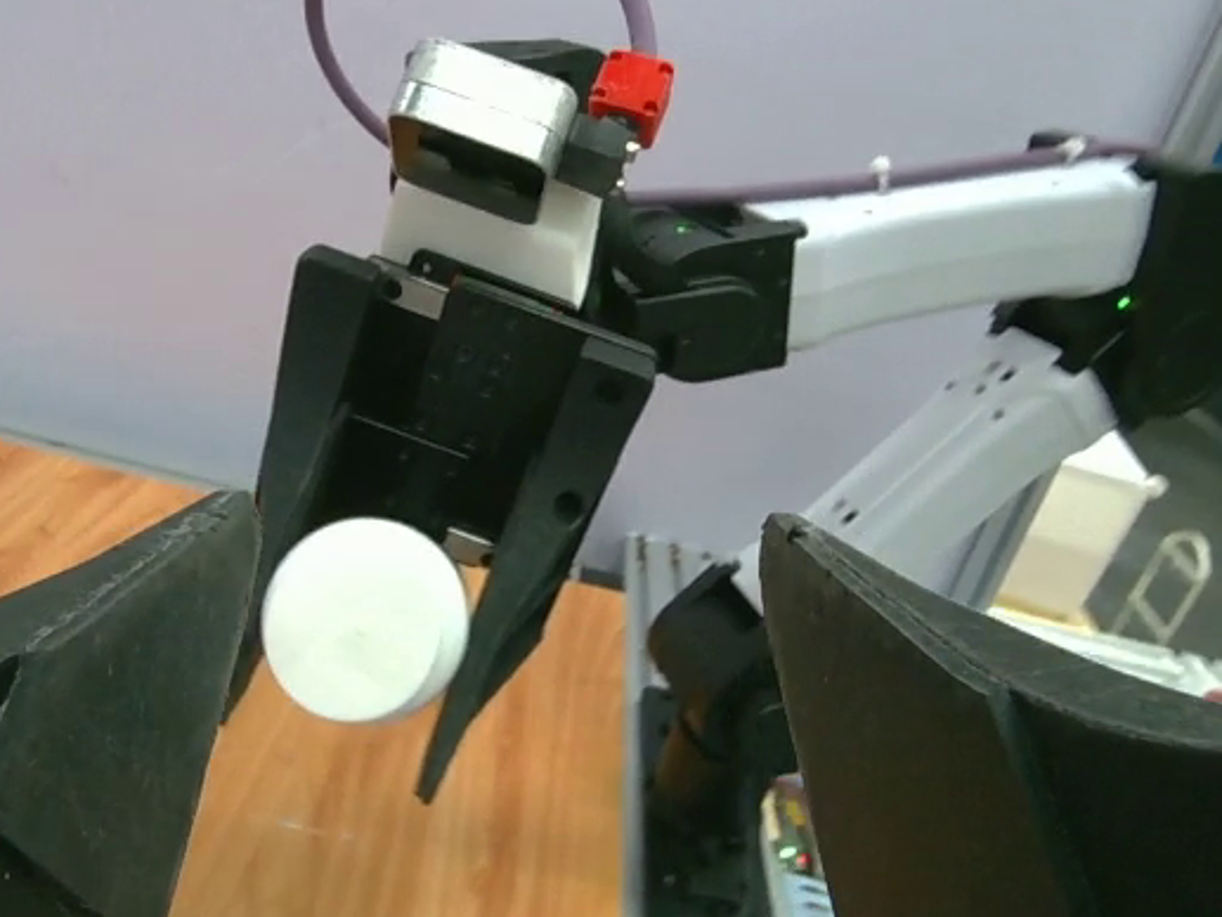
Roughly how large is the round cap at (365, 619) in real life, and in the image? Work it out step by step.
True span ≈ 4.6 cm
Opposite edges: (365, 518), (365, 722)
Span in the image = 722 - 518 = 204 px
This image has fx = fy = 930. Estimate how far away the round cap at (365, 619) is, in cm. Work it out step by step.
Distance = focal length · true span / span in the image = 930 · 4.6 / 204 = 21.0 cm
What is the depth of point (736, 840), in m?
0.50
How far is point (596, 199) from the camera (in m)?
0.25
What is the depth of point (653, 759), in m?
0.57
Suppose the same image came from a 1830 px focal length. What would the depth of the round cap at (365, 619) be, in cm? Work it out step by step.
Distance = focal length · true span / span in the image = 1830 · 4.6 / 204 = 41.3 cm
